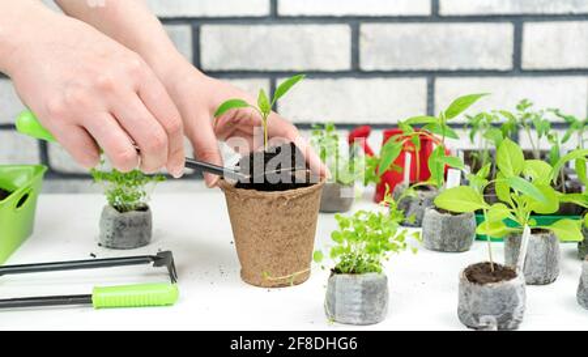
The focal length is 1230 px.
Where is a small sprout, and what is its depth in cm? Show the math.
Location: (261, 103)
Endpoints: (217, 118), (303, 77)
Span in the image = √((303 - 217)² + (118 - 77)²) = 95 px
Real span ≈ 7.7 cm
Depth = focal length × real span / span in the image = 1230 × 7.7 / 95 = 99.7 cm
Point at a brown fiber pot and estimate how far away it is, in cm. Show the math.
Location: (273, 233)
Endpoints: (268, 192), (281, 285)
Span in the image = √((281 - 268)² + (285 - 192)²) = 94 px
Real span ≈ 7.4 cm
Depth = focal length × real span / span in the image = 1230 × 7.4 / 94 = 96.8 cm
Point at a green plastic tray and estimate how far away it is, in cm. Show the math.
Location: (512, 222)
Endpoints: (476, 234), (580, 216)
Span in the image = √((580 - 476)² + (234 - 216)²) = 106 px
Real span ≈ 9.3 cm
Depth = focal length × real span / span in the image = 1230 × 9.3 / 106 = 107.9 cm
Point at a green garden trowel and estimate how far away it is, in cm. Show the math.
Location: (42, 134)
Endpoints: (16, 123), (248, 178)
Span in the image = √((248 - 16)² + (178 - 123)²) = 238 px
Real span ≈ 18.7 cm
Depth = focal length × real span / span in the image = 1230 × 18.7 / 238 = 96.6 cm
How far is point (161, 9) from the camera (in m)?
1.296
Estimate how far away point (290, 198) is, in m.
0.959
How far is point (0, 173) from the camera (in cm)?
114.2
